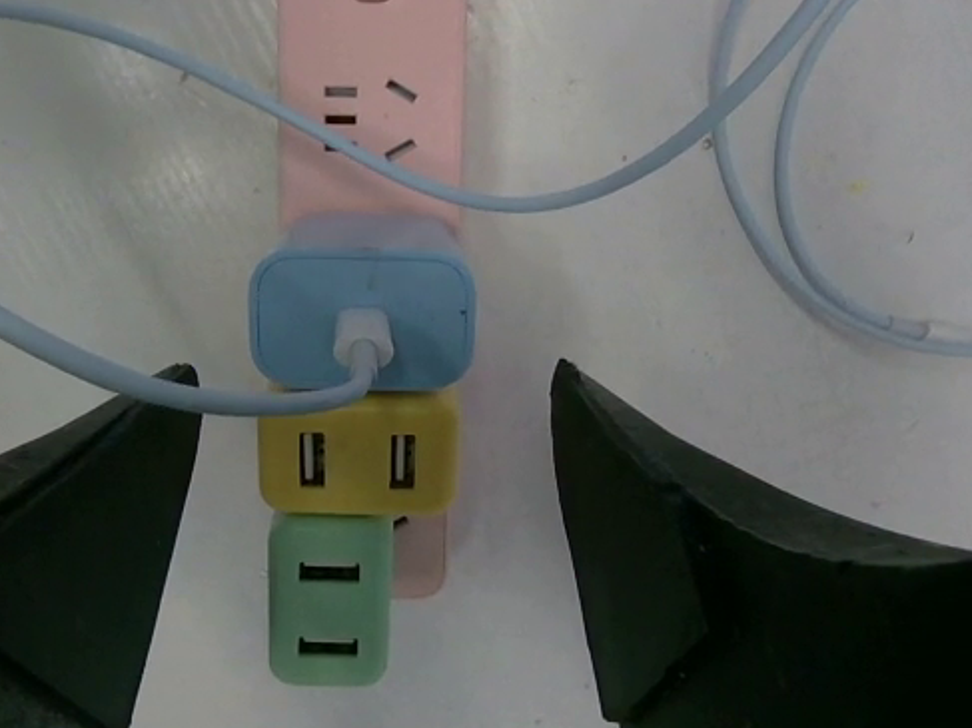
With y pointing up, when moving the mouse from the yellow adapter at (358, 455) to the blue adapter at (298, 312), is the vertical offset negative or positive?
Positive.
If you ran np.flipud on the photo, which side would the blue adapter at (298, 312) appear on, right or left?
Left.
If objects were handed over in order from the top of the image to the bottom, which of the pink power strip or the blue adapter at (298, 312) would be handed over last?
The blue adapter.
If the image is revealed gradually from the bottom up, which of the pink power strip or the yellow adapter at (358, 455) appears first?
The yellow adapter.
